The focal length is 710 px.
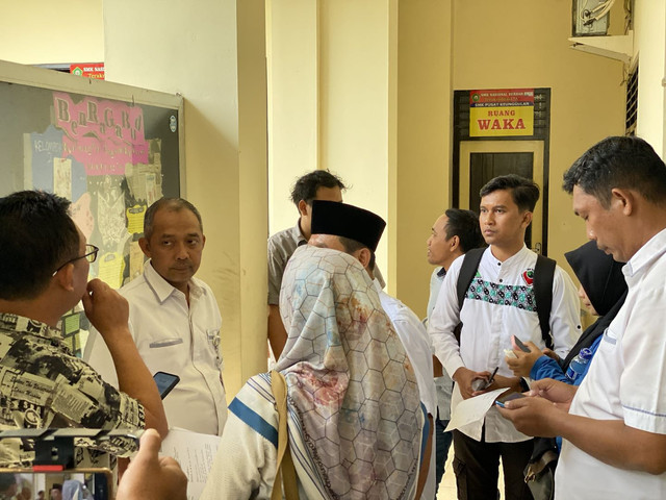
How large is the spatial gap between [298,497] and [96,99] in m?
1.49

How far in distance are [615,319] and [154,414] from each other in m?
1.11

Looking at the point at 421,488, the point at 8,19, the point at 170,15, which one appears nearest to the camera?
the point at 421,488

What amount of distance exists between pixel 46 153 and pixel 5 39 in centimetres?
537

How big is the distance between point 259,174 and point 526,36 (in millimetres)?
4750

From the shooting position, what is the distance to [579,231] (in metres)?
6.94

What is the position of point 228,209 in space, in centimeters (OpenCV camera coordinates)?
(-44, -17, 295)

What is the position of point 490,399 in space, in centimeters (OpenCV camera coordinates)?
(47, 44, 210)

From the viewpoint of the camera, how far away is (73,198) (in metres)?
2.23

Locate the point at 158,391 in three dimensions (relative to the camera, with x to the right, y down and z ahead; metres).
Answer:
(-0.42, 0.34, 1.70)

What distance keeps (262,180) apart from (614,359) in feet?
6.26

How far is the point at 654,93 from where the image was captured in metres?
3.53

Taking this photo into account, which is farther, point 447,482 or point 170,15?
point 447,482

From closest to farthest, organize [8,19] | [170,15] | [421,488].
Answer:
[421,488] < [170,15] < [8,19]

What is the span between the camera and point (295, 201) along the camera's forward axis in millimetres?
3564

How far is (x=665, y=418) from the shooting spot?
1524 mm

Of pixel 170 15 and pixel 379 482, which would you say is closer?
pixel 379 482

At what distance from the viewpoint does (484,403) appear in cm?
208

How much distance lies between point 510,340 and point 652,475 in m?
1.29

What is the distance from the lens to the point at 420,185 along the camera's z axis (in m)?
7.05

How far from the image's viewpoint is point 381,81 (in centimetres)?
522

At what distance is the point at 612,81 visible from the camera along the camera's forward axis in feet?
22.2

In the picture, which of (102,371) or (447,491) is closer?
(102,371)
